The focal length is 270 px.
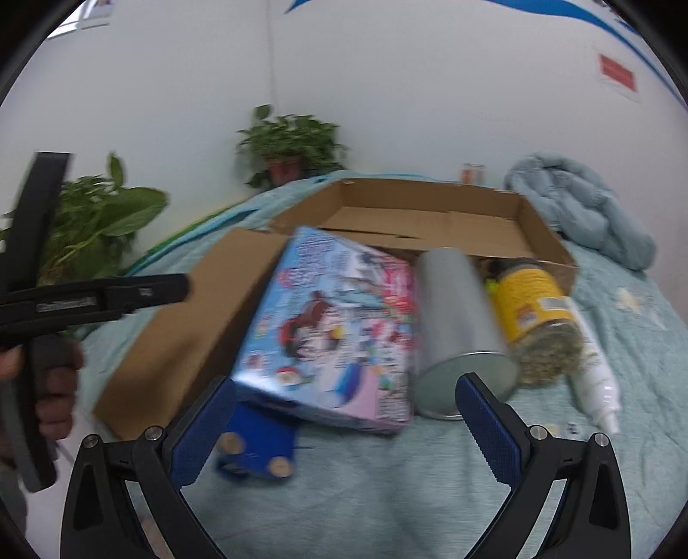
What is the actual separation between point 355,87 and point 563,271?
996 mm

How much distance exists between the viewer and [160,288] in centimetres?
12.1

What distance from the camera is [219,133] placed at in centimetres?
80.1

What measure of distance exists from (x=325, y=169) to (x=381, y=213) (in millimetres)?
598

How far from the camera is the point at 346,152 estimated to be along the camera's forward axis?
951 millimetres

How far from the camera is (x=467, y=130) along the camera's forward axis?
75.8 centimetres

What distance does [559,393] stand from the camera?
145 mm

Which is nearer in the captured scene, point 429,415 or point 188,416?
point 188,416

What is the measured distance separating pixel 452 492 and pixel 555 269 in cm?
23.7

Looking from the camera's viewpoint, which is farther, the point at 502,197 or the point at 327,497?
the point at 502,197

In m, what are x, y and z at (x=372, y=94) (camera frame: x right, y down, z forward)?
(0.117, -0.791, 0.782)

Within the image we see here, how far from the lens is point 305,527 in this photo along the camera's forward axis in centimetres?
10.5

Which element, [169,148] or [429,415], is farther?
[169,148]

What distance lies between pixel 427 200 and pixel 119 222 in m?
0.59

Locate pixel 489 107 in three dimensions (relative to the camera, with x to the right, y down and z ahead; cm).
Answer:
(55.2, -72.5, 67.2)

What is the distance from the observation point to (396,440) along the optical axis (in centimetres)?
14.8

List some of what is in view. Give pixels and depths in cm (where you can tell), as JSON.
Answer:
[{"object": "bottle", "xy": [598, 387]}, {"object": "jar", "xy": [538, 310]}, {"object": "bed", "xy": [430, 495], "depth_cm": 11.4}, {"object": "toy box", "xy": [336, 327]}, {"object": "open carton", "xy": [430, 224]}, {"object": "tin", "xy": [460, 318]}]

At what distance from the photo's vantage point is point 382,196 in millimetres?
549
